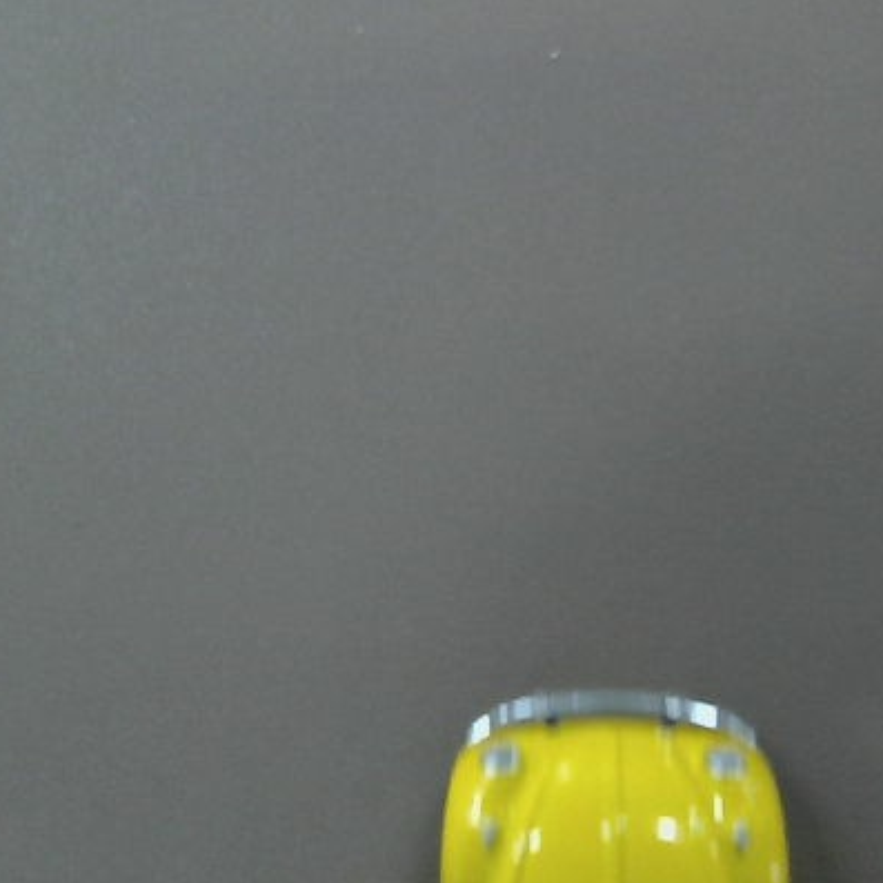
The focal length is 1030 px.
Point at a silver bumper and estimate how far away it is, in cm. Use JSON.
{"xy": [592, 710], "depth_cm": 16.4}
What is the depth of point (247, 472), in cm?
17.3
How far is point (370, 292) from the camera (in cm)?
17.8
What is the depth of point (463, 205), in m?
0.180
